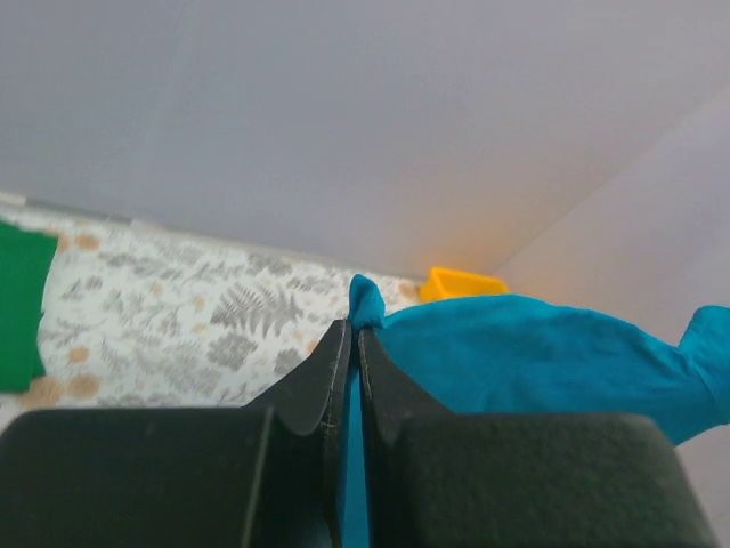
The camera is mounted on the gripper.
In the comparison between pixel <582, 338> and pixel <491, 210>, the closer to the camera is pixel <582, 338>.
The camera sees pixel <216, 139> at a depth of 588 mm.
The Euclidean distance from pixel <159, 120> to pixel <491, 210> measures 616 mm.
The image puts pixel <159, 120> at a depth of 544 mm.
